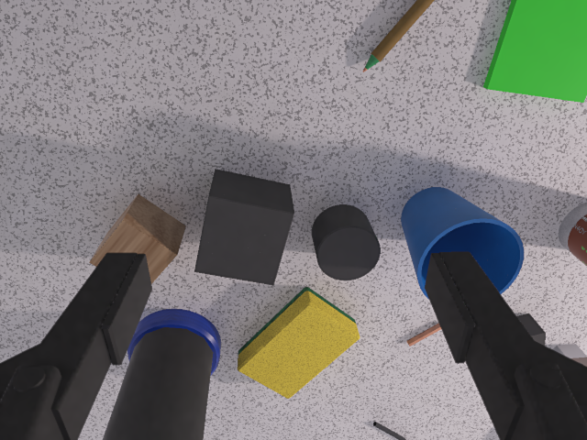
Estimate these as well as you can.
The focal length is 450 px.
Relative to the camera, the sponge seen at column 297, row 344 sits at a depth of 43 cm.
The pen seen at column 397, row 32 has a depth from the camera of 33 cm.
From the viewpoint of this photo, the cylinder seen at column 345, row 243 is 37 cm away.
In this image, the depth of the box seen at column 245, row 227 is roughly 34 cm.
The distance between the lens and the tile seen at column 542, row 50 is 34 cm.
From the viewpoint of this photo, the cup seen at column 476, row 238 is 38 cm away.
